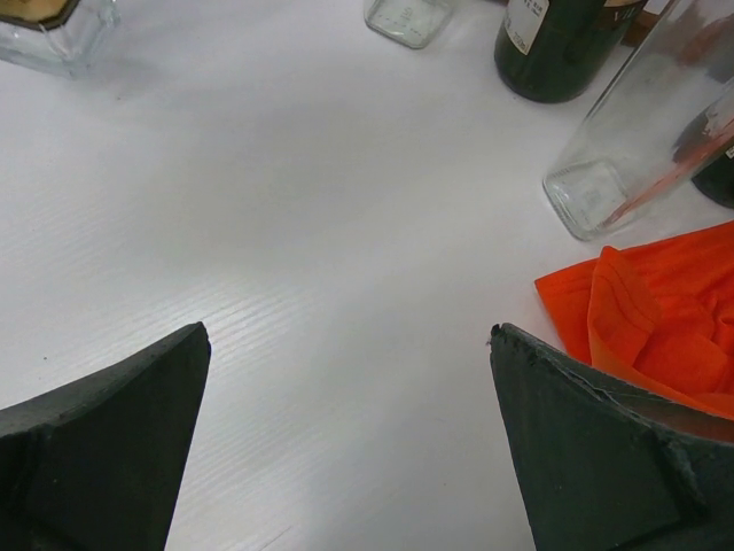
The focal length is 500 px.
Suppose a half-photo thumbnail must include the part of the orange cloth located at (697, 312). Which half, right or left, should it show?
Right
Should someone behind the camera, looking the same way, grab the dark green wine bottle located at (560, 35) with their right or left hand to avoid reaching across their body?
Right
